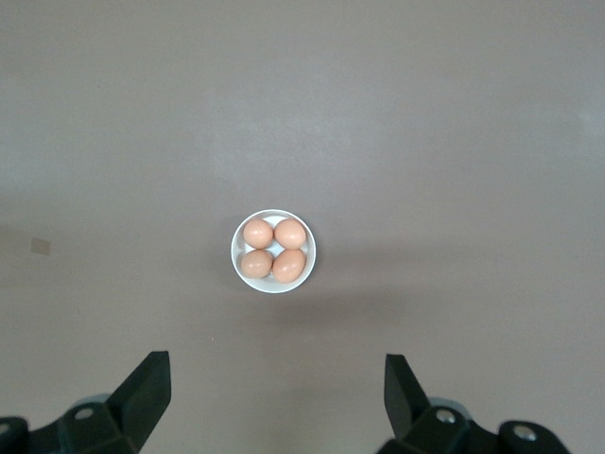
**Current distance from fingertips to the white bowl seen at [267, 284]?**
Roughly 37.3 centimetres.

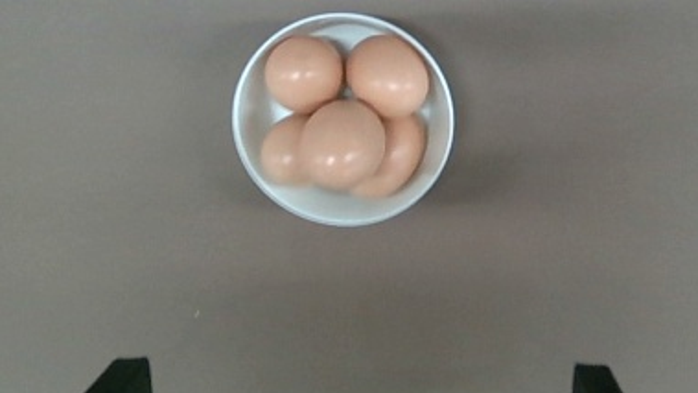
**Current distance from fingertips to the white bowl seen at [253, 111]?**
Roughly 25.5 centimetres.

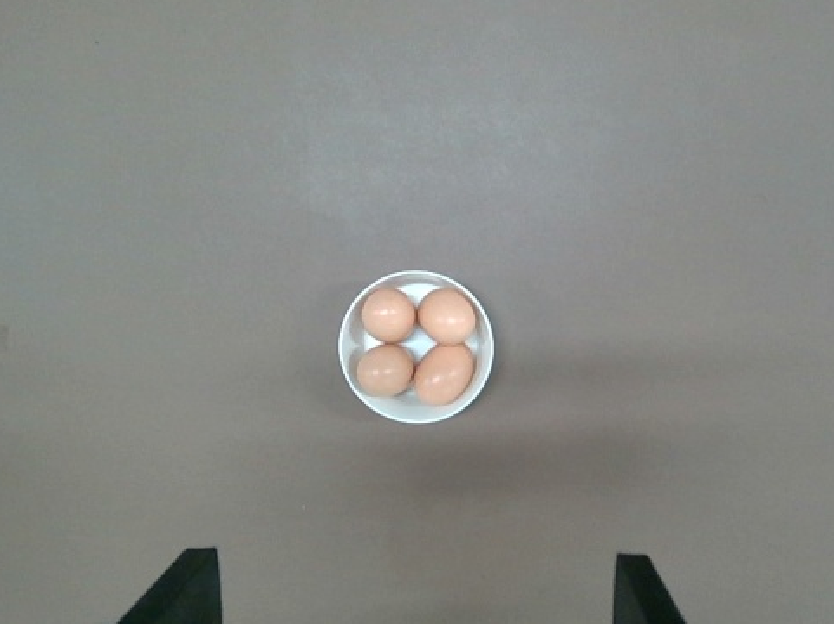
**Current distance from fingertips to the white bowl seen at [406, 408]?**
Roughly 37.5 centimetres.

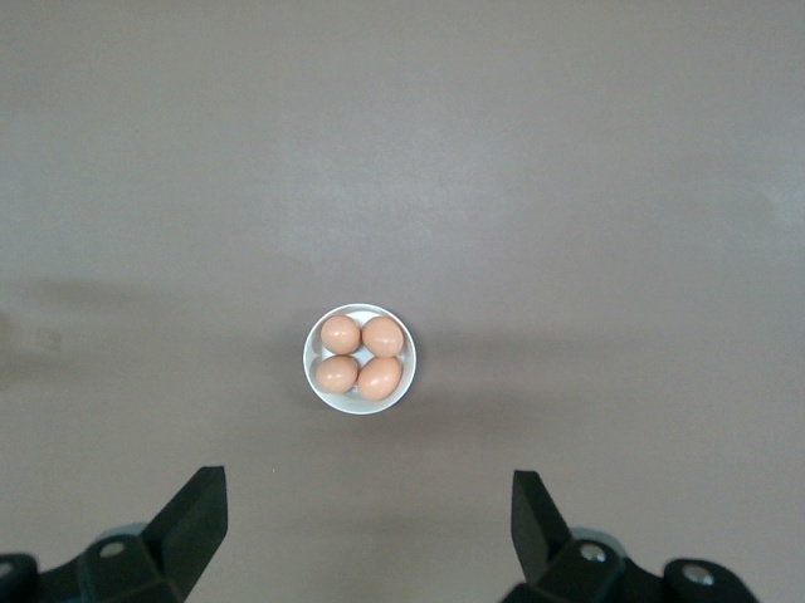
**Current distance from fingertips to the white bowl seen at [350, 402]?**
Roughly 37.7 centimetres.

